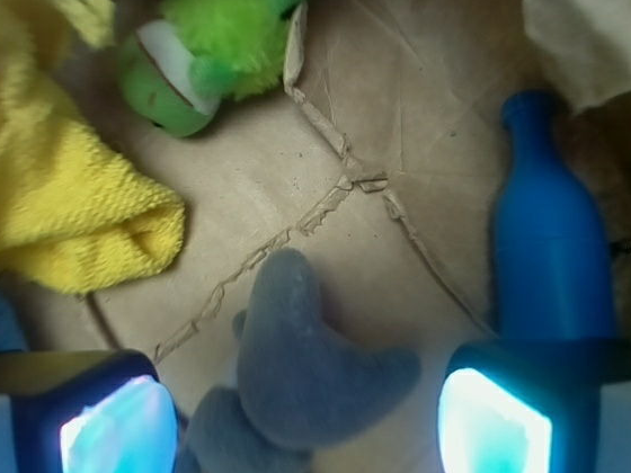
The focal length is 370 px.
I'd like the distance from the camera to the grey plush seen at column 299, row 369. -> 3.5 in, roughly.
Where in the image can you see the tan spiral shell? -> I don't see a tan spiral shell.
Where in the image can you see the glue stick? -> I can't answer that: there isn't a glue stick in the photo.
Give me the depth of the point at column 216, row 424. -> It's about 3.8 in away.
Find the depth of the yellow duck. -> There isn't a yellow duck in this view.
Let me know the depth of the green fuzzy toy. -> Somewhere near 4.2 in.
What's the distance between the point at column 298, row 415 and the point at column 50, row 177? -> About 3.7 in, straight-line.
